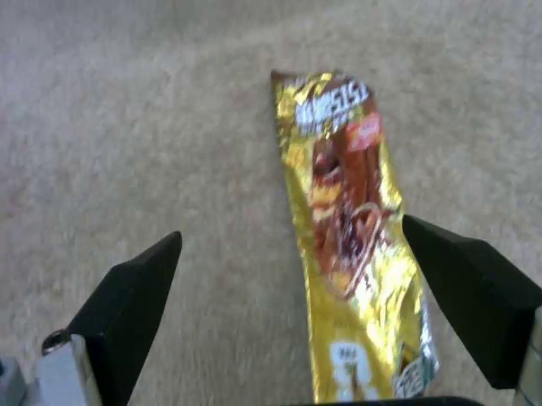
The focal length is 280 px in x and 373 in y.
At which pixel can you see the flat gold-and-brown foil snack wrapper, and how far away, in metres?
[350, 225], 0.169 metres

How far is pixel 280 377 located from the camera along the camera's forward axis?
0.145 m

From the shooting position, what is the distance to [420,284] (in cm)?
16.1

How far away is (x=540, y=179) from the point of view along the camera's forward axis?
7.95 inches

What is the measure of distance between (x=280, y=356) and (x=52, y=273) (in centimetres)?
14.2

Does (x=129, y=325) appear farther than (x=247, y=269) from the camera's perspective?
No

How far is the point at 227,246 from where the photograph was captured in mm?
177

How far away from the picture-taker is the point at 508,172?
0.204 m

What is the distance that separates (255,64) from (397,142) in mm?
132

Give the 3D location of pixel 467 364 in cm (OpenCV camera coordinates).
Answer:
(10.6, 6.7, 14.9)

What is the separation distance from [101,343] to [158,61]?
228 mm

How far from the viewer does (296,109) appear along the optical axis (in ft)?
0.701

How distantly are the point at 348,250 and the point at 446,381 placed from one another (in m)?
0.070

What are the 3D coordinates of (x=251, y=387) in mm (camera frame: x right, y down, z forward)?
(-10, 73, 143)

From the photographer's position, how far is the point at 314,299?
0.154m

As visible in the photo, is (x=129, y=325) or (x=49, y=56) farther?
(x=49, y=56)

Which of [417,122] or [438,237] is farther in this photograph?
[417,122]

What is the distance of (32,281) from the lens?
16.5cm
